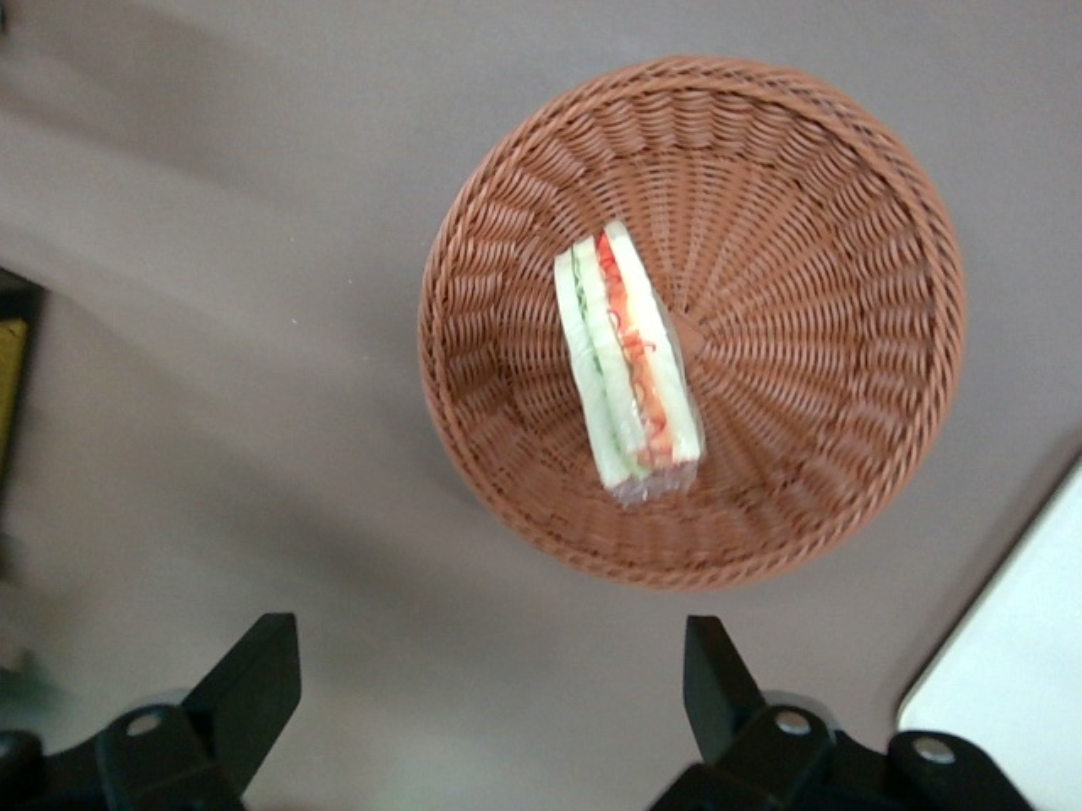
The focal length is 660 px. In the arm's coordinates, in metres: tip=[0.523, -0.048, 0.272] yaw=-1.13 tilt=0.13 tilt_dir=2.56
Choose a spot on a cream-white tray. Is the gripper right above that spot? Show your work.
Cream-white tray: pixel (1015, 659)
Spot straight below the gripper: (571, 400)
Error right in the image: about 0.300 m
Error up in the image: about -0.179 m
Image right, in the arm's axes = (cos(yaw), sin(yaw)) = (cos(-1.13), sin(-1.13)) = (0.427, -0.904)
Image up, in the arm's axes = (-sin(yaw), cos(yaw)) = (0.904, 0.427)
Move = error right * image right + error up * image up = 0.300 * (0.427, -0.904) + (-0.179) * (0.904, 0.427) = (-0.034, -0.348) m
Goal = tip + move = (0.523, -0.048) + (-0.034, -0.348) = (0.489, -0.396) m
Length of the move = sqrt((-0.034)^2 + (-0.348)^2) = 0.350 m
Lined up (within 0.02 m)? 0.350 >= 0.02, so no
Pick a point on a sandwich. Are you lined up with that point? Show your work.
Sandwich: pixel (629, 364)
Spot straight below the gripper: (571, 400)
Error right in the image: about 0.035 m
Error up in the image: about 0.037 m
Image right, in the arm's axes = (cos(yaw), sin(yaw)) = (cos(-1.13), sin(-1.13)) = (0.427, -0.904)
Image up, in the arm's axes = (-sin(yaw), cos(yaw)) = (0.904, 0.427)
Move = error right * image right + error up * image up = 0.035 * (0.427, -0.904) + 0.037 * (0.904, 0.427) = (0.048, -0.016) m
Goal = tip + move = (0.523, -0.048) + (0.048, -0.016) = (0.571, -0.064) m
Length of the move = sqrt(0.048^2 + (-0.016)^2) = 0.051 m
Lined up (within 0.02 m)? 0.051 >= 0.02, so no
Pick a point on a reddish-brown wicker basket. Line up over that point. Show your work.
Reddish-brown wicker basket: pixel (844, 254)
Spot straight below the gripper: (571, 400)
Error right in the image: about 0.159 m
Error up in the image: about 0.089 m
Image right, in the arm's axes = (cos(yaw), sin(yaw)) = (cos(-1.13), sin(-1.13)) = (0.427, -0.904)
Image up, in the arm's axes = (-sin(yaw), cos(yaw)) = (0.904, 0.427)
Move = error right * image right + error up * image up = 0.159 * (0.427, -0.904) + 0.089 * (0.904, 0.427) = (0.148, -0.106) m
Goal = tip + move = (0.523, -0.048) + (0.148, -0.106) = (0.671, -0.154) m
Length of the move = sqrt(0.148^2 + (-0.106)^2) = 0.182 m
Lined up to begin with (within 0.02 m)? 0.182 >= 0.02, so no
